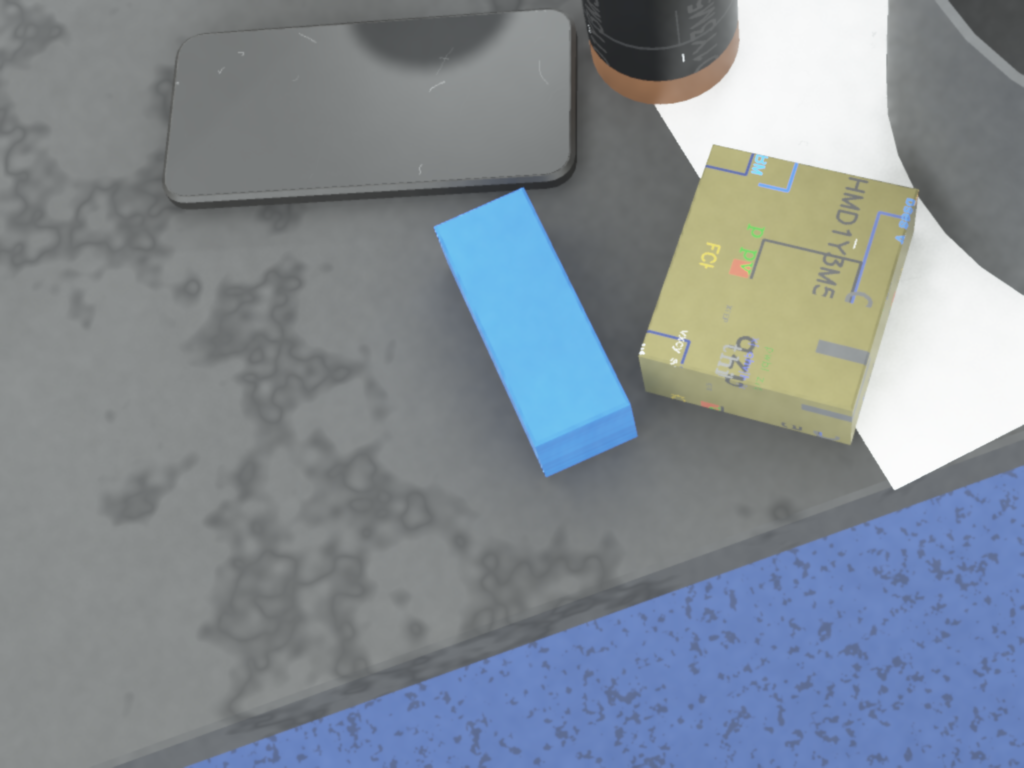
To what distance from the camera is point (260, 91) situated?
652 millimetres

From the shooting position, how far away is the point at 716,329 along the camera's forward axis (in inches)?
22.17

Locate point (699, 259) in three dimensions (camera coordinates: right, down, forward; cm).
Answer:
(6.0, -4.0, 57.4)

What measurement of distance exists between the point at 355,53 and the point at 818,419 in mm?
221

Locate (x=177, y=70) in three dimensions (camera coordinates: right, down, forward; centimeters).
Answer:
(-12.3, -11.5, 66.1)

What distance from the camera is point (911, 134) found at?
0.582 metres

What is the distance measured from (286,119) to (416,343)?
0.101 metres

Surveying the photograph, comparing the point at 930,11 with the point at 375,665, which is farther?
the point at 375,665

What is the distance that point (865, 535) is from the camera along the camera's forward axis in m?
1.404

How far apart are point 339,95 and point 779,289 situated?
0.598 feet

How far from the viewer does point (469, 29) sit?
2.129ft

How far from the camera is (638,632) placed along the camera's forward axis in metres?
1.400

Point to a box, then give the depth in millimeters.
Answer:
[779, 292], 565 millimeters

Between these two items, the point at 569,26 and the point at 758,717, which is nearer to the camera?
the point at 569,26

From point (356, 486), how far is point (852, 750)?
0.841 meters

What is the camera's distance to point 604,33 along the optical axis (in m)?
0.607

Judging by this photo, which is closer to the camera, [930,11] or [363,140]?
[930,11]

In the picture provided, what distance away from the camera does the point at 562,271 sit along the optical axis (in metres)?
0.581
